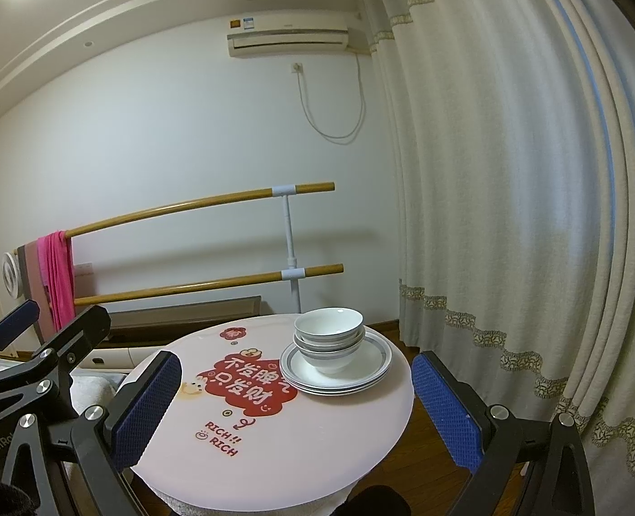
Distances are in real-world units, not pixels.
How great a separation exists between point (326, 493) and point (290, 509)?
0.161 ft

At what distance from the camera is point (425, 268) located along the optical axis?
1.55m

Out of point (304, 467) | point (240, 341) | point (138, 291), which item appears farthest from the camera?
point (138, 291)

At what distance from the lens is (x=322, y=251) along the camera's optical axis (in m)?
1.95

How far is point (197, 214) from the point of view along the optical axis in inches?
67.48

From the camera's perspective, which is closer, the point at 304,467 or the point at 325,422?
the point at 304,467

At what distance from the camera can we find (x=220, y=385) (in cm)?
48.0

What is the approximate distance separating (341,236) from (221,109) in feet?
4.10

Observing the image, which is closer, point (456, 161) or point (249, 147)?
point (456, 161)

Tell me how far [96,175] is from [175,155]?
2.176ft

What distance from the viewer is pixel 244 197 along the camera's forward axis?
1458mm

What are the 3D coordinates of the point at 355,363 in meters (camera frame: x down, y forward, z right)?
(0.192, 0.485, 0.073)

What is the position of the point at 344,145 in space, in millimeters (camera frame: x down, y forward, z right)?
(-805, 1872, 204)

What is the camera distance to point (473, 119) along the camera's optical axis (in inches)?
39.34

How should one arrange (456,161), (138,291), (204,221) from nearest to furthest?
(456,161), (138,291), (204,221)

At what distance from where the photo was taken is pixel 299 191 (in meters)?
1.53

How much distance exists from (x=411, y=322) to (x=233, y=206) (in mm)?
1393

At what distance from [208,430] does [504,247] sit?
1.17 meters

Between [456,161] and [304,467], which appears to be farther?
[456,161]

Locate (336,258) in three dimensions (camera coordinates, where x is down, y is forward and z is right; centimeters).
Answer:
(0.6, 198.1, 13.3)

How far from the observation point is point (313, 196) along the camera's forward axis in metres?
1.88

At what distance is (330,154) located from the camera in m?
1.86

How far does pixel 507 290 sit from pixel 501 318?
0.13 m
